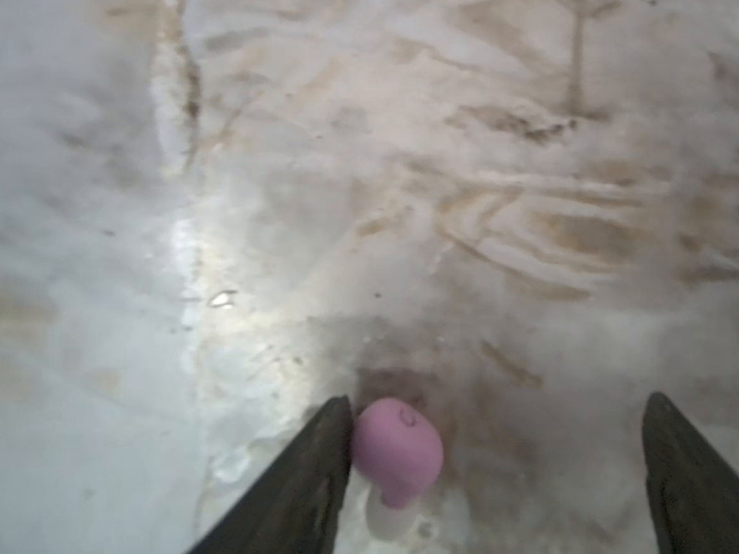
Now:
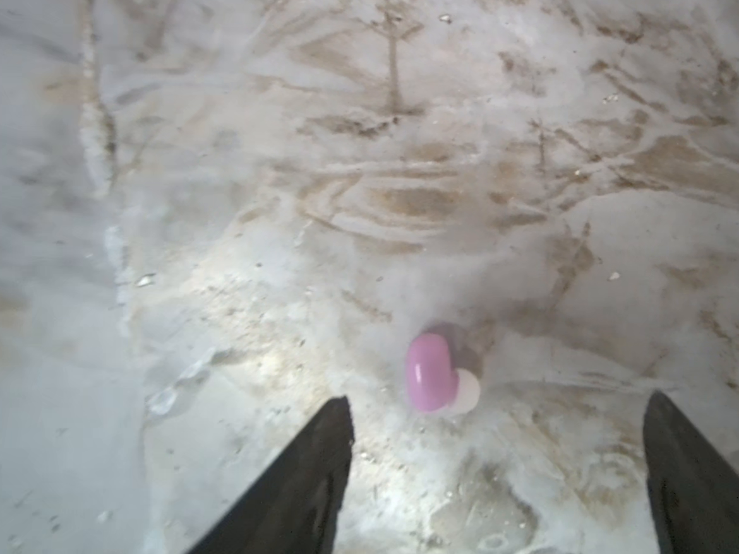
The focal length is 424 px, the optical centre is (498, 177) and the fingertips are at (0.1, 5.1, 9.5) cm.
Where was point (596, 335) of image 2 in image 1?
out of view
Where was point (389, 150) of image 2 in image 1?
[560, 162]
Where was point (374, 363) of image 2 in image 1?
[514, 440]
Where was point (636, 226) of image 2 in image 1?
out of view
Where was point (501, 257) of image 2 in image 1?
[684, 320]
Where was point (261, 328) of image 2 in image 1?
[371, 379]
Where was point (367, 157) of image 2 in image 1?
[531, 168]
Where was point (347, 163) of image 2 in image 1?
[505, 172]
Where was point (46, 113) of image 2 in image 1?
[106, 49]
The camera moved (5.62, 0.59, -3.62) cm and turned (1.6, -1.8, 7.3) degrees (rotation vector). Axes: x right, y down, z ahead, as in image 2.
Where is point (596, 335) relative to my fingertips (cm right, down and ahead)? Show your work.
Same point in image 1: out of view, so can't triangulate
Estimated depth ≈ 14.8 cm
Right of the camera ≈ 3.4 cm
Down from the camera ≈ 5.1 cm
Offset = (right, down, depth) - fingertips = (3.4, 5.1, 14.8) - (0.1, 5.1, 9.5) = (3.3, 0.0, 5.3) cm
If I closed now, would that point be between the fingertips? no
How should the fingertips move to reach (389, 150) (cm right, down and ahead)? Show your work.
Same point in image 1: (560, 162)
Lens distortion: small
Without the rotation = (560, 162) rotated by (-1.6, 1.8, -7.3) degrees = (572, 165)
Disparity in x = 572 - 389 = 183 px
Pixels from centre = 572 - 498 = 74 px
Depth = (focal length · move right - pixels from centre · move ahead) / disparity = (424 · 5.62 - 74 · (-3.62)) / 183 = (2382.88 - (-267.88)) / 183 = 2650.76 / 183 = 14.5 cm
Right of the camera = (x - centre x) · depth / focal length = (389 - 498) · 14.5 / 424 = -3.7 cm
Down from the camera = (y - centre y) · depth / focal length = (150 - 177) · 14.5 / 424 = -0.9 cm
Offset = (right, down, depth) - fingertips = (-3.7, -0.9, 14.5) - (0.1, 5.1, 9.5) = (-3.8, -6.0, 5.0) cm
If I closed now, would that point be between the fingertips? no
